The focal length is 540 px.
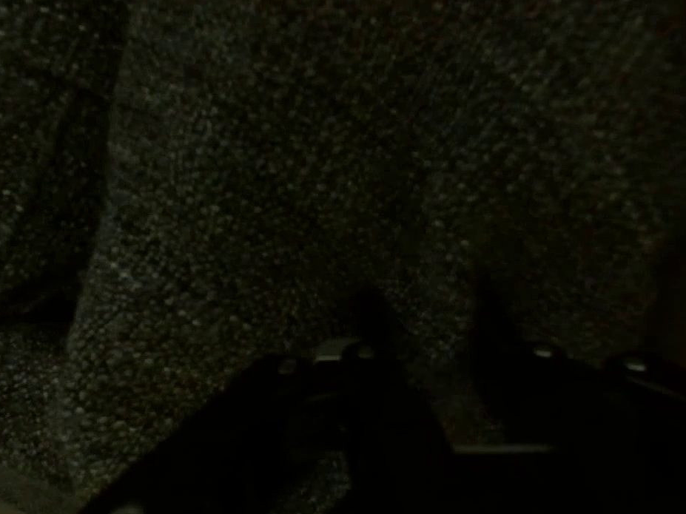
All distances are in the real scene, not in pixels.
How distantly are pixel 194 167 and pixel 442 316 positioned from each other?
2.88 inches

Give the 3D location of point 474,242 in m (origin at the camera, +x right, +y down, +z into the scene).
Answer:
(0.033, -0.004, 0.136)

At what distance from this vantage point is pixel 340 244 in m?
0.14

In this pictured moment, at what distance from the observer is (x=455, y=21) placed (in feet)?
0.42

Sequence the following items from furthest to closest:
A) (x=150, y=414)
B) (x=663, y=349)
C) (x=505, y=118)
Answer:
(x=663, y=349)
(x=150, y=414)
(x=505, y=118)

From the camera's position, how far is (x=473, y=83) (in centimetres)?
12.9

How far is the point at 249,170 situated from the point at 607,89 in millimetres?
87

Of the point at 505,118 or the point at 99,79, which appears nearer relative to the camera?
the point at 505,118

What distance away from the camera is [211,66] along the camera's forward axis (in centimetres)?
13.4

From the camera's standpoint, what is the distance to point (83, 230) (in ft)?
0.54

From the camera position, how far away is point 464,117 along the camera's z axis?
13.0 cm

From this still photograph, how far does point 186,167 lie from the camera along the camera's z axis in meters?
0.14

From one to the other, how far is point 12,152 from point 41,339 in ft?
0.25

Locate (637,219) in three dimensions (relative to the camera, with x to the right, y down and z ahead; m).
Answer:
(0.072, -0.009, 0.136)

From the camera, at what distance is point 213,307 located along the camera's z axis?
0.14 meters

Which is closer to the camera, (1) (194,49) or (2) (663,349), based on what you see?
(1) (194,49)

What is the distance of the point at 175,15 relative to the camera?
14.0cm

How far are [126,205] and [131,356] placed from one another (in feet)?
0.13

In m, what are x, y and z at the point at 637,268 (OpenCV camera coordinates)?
(0.076, 0.003, 0.142)

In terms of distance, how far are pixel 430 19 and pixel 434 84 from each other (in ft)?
0.05

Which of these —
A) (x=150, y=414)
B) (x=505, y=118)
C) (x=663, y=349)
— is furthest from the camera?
(x=663, y=349)
